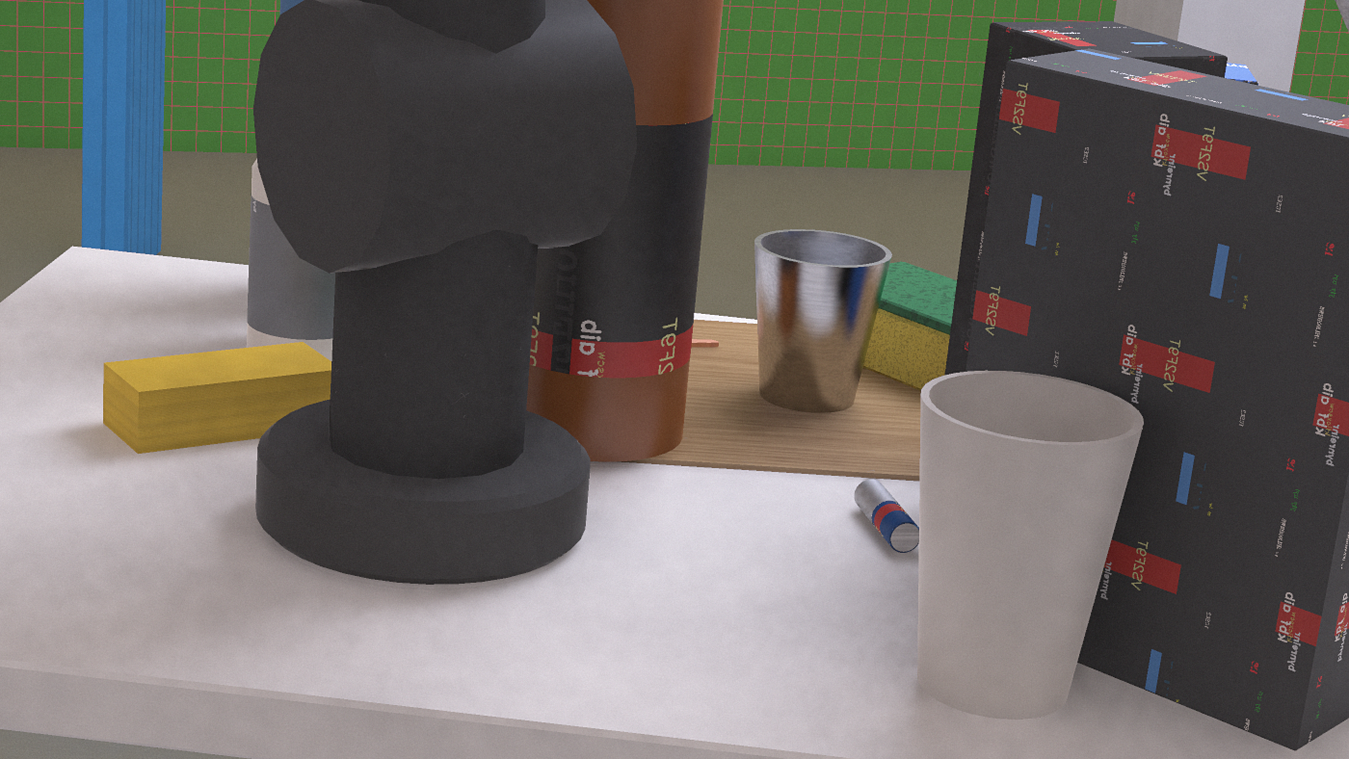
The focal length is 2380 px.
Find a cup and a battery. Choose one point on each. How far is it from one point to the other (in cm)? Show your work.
Cup: pixel (1014, 534), depth ≈ 83.0 cm
Battery: pixel (886, 515), depth ≈ 101.0 cm
Gap in the image plane ≈ 2.9 cm
Depth gap = 101.0 - 83.0 = 18.0 cm
Total distance = sqrt(gap in the image plane^2 + depth gap^2) = sqrt(2.9^2 + 18.0^2) = 18.2 cm
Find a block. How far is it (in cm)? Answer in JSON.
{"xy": [210, 394], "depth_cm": 104.7}
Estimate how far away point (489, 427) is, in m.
0.946
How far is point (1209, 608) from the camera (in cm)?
86.9
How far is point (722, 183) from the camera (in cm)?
473.2
